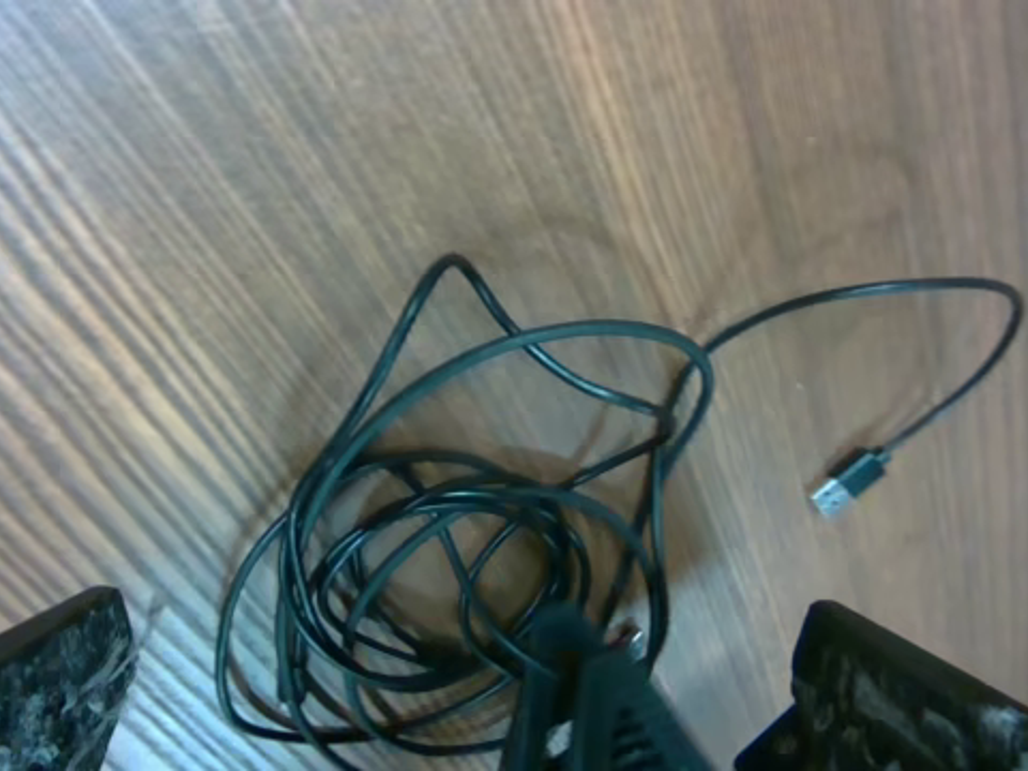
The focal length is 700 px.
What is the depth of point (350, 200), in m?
0.18
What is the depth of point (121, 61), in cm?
15.4
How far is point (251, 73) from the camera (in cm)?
16.3
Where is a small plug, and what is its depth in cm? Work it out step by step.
Position in the image: (859, 470)
Edges: (816, 506), (880, 452)
Apparent size = √((880 - 816)² + (506 - 452)²) = 84 px
Real size ≈ 3.3 cm
Distance from the camera = focal length × real size / apparent size = 700 × 3.3 / 84 = 27.5 cm
